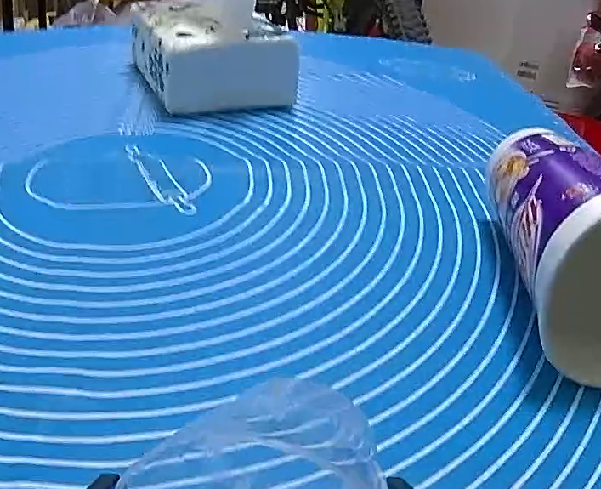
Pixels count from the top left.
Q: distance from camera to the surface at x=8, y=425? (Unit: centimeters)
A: 18.0 centimeters
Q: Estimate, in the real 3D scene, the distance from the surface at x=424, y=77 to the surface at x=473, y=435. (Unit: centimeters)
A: 40.1 centimeters
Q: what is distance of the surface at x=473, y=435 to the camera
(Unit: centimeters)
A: 20.1 centimeters
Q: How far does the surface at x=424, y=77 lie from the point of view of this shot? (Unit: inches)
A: 21.2 inches
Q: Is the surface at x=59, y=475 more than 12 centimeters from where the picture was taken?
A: yes
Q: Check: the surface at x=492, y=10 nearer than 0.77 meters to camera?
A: no
